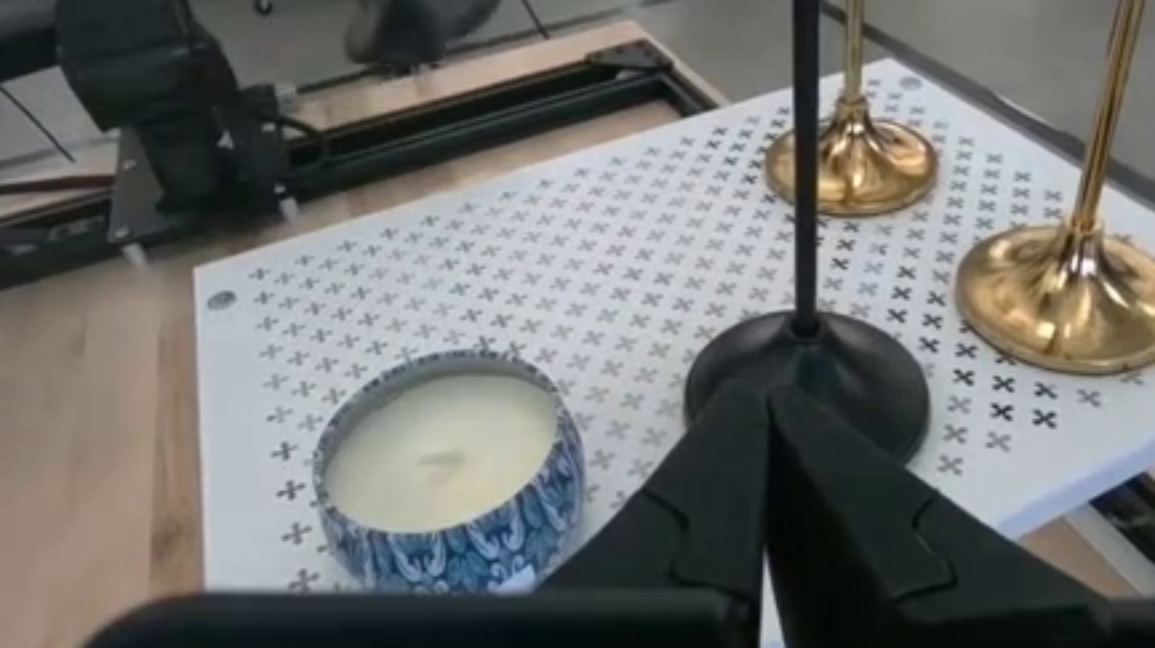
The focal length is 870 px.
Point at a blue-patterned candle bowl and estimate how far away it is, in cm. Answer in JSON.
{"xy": [486, 556], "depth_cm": 18.4}
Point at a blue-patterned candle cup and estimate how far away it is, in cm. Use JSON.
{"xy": [446, 425], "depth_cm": 20.8}
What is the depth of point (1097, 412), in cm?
23.8
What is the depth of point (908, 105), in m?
0.38
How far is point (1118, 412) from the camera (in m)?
0.24
